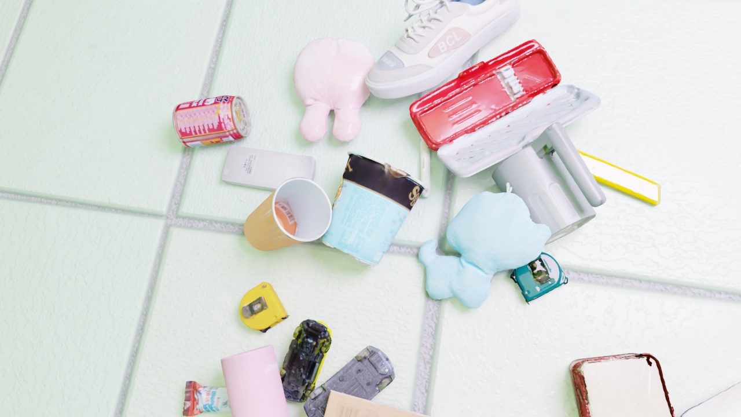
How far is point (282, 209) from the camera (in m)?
0.64
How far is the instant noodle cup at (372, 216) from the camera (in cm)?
67.1
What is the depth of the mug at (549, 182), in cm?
62.0
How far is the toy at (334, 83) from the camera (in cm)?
75.1
